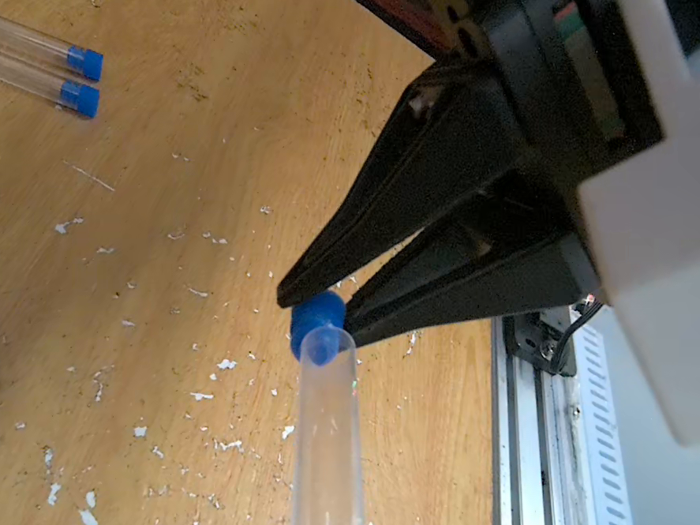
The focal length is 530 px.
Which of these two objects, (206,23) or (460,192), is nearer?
(460,192)

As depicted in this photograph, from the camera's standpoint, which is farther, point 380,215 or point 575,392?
point 575,392

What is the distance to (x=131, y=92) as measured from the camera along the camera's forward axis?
37.1cm

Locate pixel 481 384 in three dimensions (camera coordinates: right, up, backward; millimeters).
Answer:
(99, -89, -405)

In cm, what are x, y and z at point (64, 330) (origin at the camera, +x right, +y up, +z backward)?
(-14.4, -3.3, -25.7)

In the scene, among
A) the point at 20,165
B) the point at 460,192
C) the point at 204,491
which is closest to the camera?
the point at 460,192

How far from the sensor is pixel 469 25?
128 millimetres

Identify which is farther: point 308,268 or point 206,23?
point 206,23

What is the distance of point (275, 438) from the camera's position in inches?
11.25

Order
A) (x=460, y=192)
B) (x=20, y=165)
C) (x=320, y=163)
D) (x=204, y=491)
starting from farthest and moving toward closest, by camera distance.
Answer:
(x=320, y=163), (x=20, y=165), (x=204, y=491), (x=460, y=192)

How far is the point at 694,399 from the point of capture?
7.2 centimetres

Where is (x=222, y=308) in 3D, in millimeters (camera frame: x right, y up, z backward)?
(-77, -27, -315)

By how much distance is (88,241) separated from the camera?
29.1 cm

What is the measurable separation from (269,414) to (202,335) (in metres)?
0.057

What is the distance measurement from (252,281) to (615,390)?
35.3cm

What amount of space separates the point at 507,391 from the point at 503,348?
1.47 inches

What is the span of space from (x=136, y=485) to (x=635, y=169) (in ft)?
0.772

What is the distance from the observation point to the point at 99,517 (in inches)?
8.59

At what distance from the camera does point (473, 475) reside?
0.352 m

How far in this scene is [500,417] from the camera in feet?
1.290

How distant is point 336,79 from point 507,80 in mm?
418

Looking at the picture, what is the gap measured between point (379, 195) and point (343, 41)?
46.1cm

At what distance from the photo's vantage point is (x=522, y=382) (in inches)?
16.81
